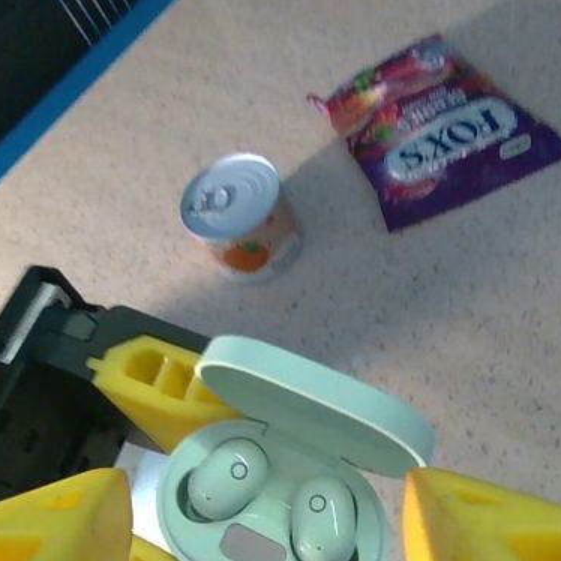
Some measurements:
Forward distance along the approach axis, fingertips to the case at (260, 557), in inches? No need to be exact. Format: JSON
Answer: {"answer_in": 1}
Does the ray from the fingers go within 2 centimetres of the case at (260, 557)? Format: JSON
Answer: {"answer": false}
